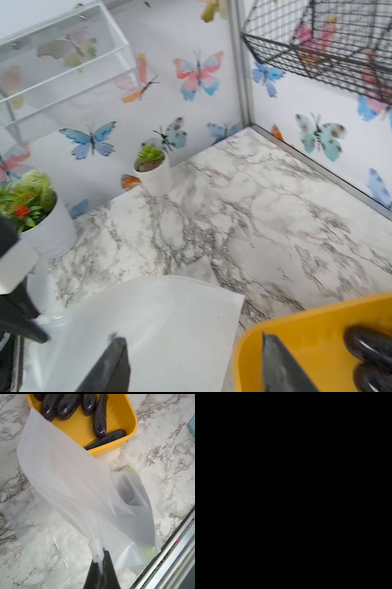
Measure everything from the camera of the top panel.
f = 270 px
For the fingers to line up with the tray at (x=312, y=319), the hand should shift 16.1 cm right.
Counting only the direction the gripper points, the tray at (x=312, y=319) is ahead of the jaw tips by 18.9 cm.
